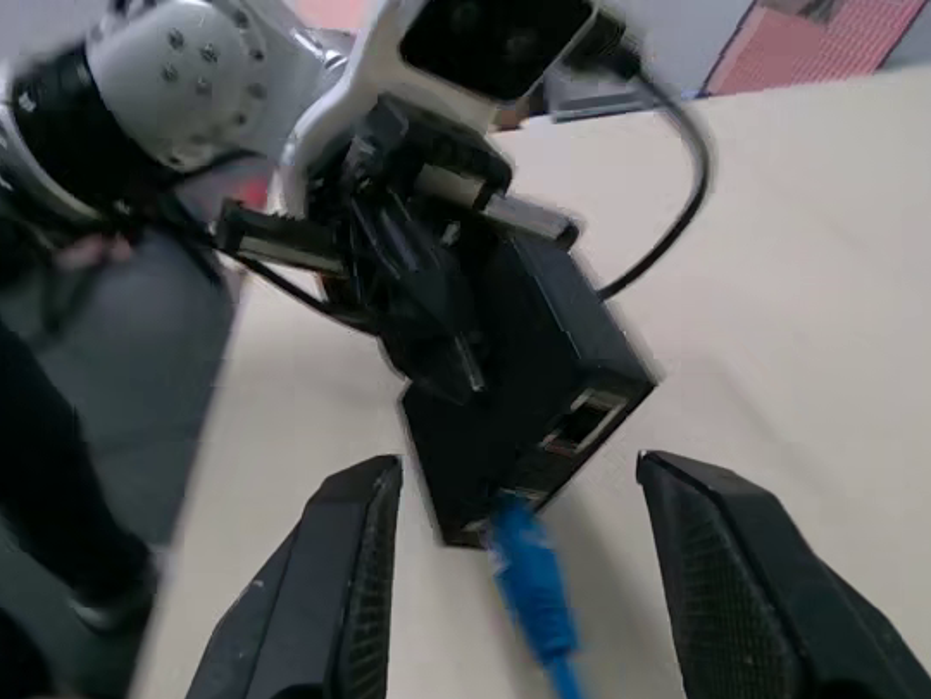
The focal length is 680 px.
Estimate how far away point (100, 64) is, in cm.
23.1
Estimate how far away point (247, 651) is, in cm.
6.1
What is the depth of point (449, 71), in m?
0.186
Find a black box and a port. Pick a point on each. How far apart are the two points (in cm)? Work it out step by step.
Black box: pixel (566, 375), depth ≈ 14.1 cm
Port: pixel (581, 427), depth ≈ 14.6 cm
Gap in the image plane ≈ 1.2 cm
Depth gap = 14.6 − 14.1 = 0.5 cm
Straight-line distance = √(gap in the image plane² + depth gap²) = √(1.2² + 0.5²) = 1.3 cm
